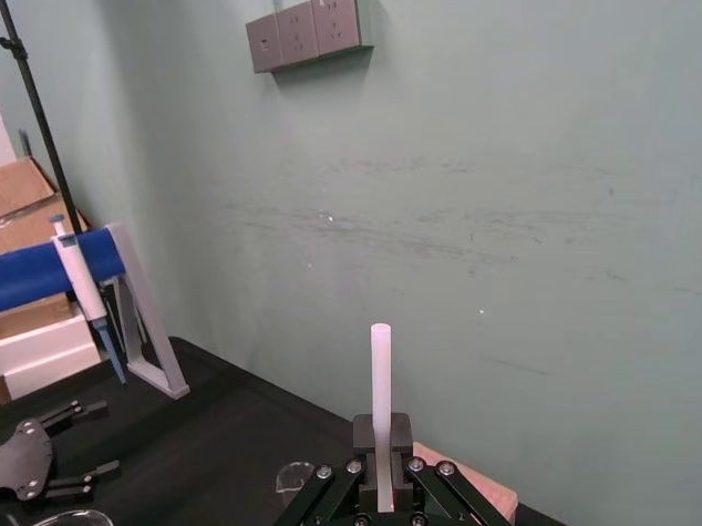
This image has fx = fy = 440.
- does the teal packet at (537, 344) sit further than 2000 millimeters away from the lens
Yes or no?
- I don't see any teal packet in this image.
- Do you see a pipette stand anywhere? Yes or no?
- yes
- Could you estimate how far the spot at (175, 117) is from the camera (millimetres)? Tell me briefly.
- Estimated at 1121 millimeters.
- How far from the spot at (78, 431) is the spot at (601, 44) (millimetres)? Tell me briefly.
- Roughly 852 millimeters.
